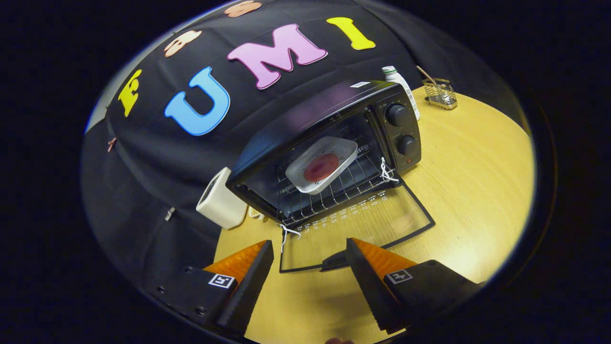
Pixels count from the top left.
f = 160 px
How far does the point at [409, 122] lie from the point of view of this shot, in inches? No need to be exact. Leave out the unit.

7

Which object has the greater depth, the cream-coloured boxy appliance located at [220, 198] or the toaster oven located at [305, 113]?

cream-coloured boxy appliance

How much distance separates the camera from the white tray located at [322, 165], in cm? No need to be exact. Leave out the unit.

32

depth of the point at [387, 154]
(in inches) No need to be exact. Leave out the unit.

9

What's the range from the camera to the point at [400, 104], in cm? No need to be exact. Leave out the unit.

17

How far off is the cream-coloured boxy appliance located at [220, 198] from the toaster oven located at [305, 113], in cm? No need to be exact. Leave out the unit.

39

